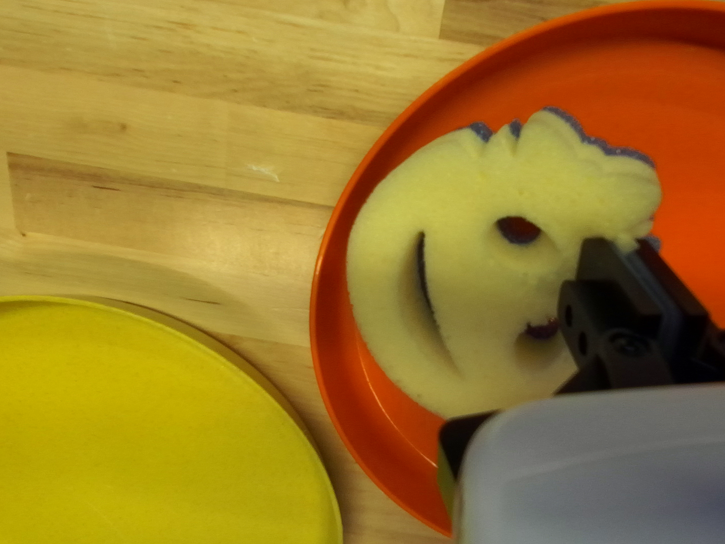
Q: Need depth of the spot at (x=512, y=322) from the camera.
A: 163 millimetres or so.
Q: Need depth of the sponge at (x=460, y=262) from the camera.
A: 159 millimetres or so.
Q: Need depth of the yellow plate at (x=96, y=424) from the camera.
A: 283 millimetres or so.
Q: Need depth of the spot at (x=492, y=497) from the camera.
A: 66 millimetres or so.
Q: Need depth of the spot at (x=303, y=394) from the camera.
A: 265 millimetres or so.
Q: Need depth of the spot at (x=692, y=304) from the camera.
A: 113 millimetres or so.
